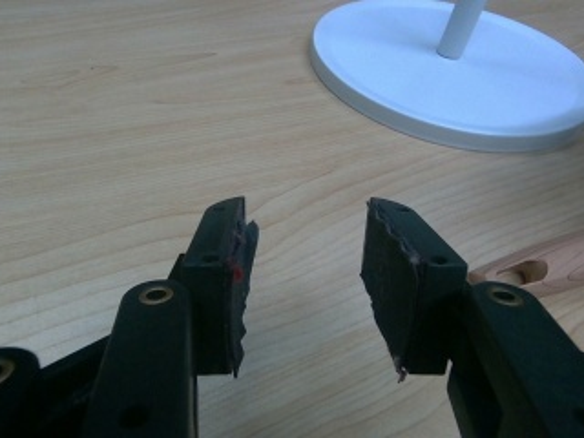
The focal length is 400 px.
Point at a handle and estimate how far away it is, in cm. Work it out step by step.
Pixel: (577, 256)
Opposite edges: (561, 238), (576, 287)
Apparent size = √((576 − 561)² + (287 − 238)²) = 51 px
Real size ≈ 2.1 cm
Distance = focal length × real size / apparent size = 400 × 2.1 / 51 = 16.5 cm
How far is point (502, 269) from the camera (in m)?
0.17
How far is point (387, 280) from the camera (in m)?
0.09
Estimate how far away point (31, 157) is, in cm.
21.3
